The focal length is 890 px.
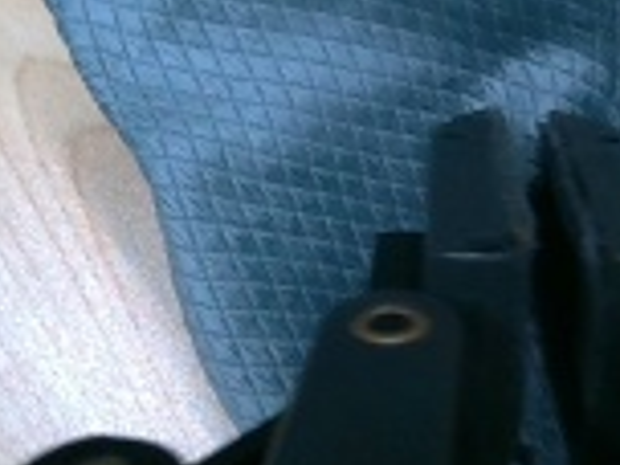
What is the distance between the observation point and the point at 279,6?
9.3cm

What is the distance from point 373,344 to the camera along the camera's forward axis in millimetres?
68

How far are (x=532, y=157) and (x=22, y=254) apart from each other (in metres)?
0.07

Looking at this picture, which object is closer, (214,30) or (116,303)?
(214,30)

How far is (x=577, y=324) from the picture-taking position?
77 millimetres

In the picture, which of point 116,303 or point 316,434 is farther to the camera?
point 116,303

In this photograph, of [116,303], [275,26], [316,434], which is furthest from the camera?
[116,303]

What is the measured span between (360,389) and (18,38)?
9.9 centimetres

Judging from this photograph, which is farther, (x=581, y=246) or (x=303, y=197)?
(x=303, y=197)

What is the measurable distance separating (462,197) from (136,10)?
0.04 m

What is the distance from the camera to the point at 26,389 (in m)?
0.13

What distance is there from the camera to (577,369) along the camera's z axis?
0.08m

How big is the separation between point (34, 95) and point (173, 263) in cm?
5.1

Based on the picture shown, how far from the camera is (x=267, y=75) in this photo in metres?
0.10

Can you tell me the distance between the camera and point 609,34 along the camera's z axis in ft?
0.30

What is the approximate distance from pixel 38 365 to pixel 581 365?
0.257 feet

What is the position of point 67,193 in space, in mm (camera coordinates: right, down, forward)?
(-33, -6, 132)

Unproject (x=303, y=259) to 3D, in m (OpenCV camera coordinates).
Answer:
(0.000, 0.003, 0.098)

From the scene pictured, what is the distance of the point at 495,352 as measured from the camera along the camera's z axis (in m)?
0.07

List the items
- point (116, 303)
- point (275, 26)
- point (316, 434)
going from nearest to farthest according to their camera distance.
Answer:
point (316, 434)
point (275, 26)
point (116, 303)

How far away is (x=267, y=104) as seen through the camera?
0.10 meters

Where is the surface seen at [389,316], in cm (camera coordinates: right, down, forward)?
(0.7, 0.7, 7.1)

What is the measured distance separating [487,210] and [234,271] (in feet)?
0.10
